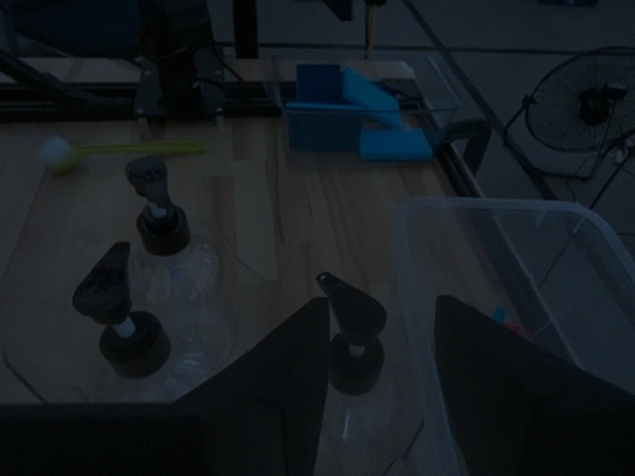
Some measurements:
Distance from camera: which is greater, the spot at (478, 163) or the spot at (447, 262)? spot at (478, 163)
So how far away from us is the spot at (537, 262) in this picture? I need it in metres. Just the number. 0.400
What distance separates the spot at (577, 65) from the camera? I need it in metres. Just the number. 1.708
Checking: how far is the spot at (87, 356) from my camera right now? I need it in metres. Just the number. 0.399
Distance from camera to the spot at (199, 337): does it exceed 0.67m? No
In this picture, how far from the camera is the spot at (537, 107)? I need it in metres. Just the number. 1.861
